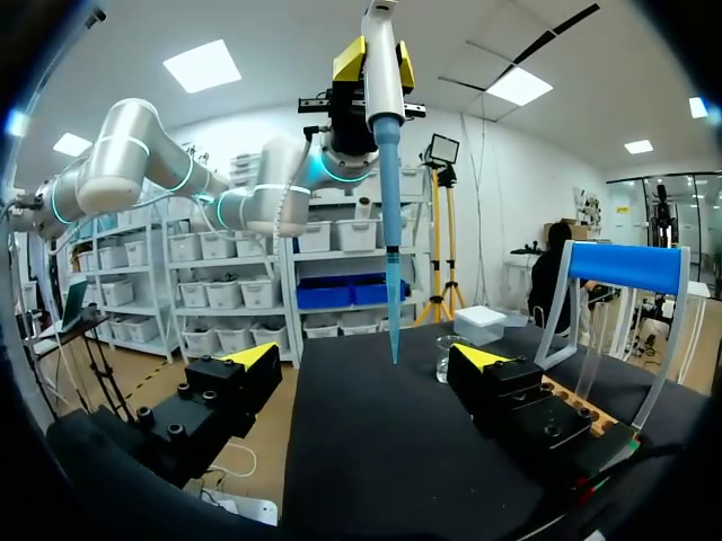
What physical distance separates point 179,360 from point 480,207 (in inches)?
145.02

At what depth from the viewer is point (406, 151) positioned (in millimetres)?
2344

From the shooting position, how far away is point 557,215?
9.053 feet

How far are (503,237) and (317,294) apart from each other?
230.5 cm

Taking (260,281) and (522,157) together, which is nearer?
(260,281)

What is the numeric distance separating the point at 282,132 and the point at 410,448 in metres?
2.669

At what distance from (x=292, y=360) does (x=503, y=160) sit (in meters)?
3.335

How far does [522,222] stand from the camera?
8.656ft

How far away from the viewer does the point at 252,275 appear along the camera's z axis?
2.112 meters

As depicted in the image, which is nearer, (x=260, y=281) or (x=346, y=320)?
(x=260, y=281)

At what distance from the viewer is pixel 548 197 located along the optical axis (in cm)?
270.9

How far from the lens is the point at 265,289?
5.696 feet

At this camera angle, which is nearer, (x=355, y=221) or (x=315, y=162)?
(x=315, y=162)

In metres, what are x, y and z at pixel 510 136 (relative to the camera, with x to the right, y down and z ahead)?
(2.027, -1.773, 2.539)

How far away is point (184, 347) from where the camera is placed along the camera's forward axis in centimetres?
167.6

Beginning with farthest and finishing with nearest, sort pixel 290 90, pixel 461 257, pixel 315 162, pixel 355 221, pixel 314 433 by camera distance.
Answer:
1. pixel 461 257
2. pixel 290 90
3. pixel 355 221
4. pixel 315 162
5. pixel 314 433

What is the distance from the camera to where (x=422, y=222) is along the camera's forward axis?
7.450 feet

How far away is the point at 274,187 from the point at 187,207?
1.885m

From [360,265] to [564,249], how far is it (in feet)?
6.840

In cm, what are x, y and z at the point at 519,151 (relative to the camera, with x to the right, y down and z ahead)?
(216.8, -157.8, 257.5)

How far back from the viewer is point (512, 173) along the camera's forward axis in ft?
8.435

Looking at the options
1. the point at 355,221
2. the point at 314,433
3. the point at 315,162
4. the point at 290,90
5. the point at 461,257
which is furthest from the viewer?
the point at 461,257

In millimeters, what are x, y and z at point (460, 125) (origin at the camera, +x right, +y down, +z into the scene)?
(1169, -1695, 2410)
